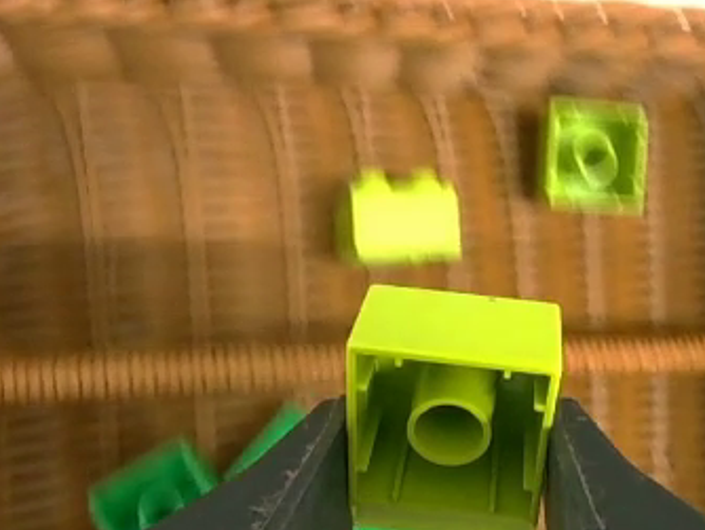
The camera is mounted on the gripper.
Let me check the distance from the lime-yellow brick near (454, 414) to the surface at (541, 127).
About 17 cm
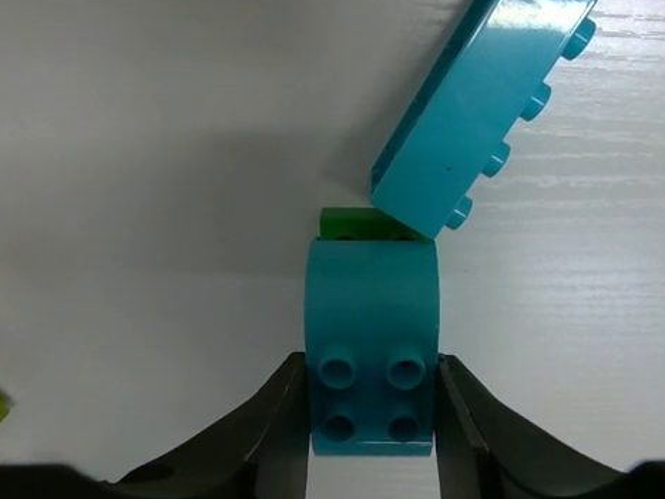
Let me check the distance from the surface at (558, 140) to the teal brick near (370, 312).
About 7 cm
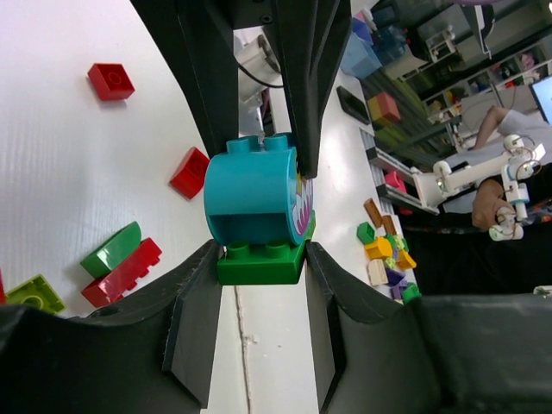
Let me check the distance from the green brick near (259, 266) to the surface at (280, 277).
About 2 cm
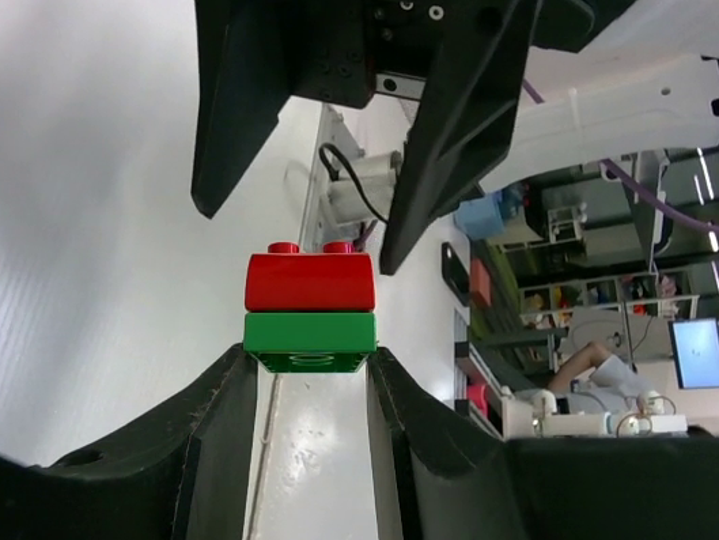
Let me check the distance from the red lego near (311, 282) to the surface at (318, 163).
About 46 cm
